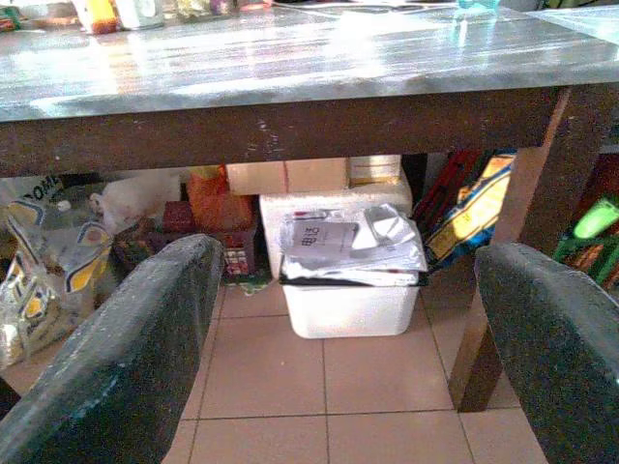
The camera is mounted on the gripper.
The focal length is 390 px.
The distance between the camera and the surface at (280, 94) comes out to 36 cm.
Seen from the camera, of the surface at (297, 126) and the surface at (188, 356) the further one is the surface at (297, 126).
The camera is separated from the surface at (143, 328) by 6 cm.
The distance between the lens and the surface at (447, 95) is 40 cm.
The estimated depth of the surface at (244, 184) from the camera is 98 cm.
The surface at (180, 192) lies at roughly 117 cm from the camera.
